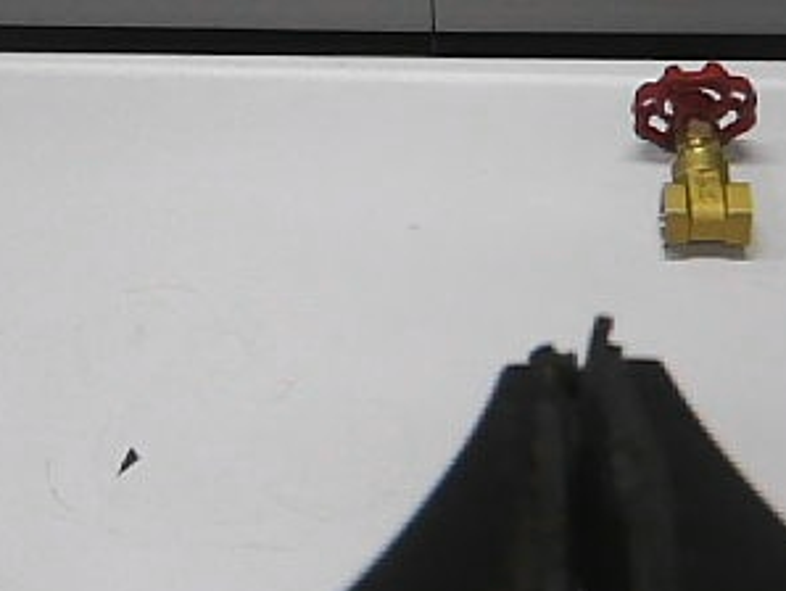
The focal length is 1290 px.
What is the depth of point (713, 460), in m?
0.095
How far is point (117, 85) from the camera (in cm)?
57.8
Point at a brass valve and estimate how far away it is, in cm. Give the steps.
Location: (687, 114)
Endpoints: (695, 72), (695, 244)
Size in the image = 244 - 72 = 172 px
Physical size: about 7.1 cm
Distance from the camera = focal length * physical size / size in the image = 1290 * 7.1 / 172 = 53.2 cm
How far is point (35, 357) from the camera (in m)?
0.453
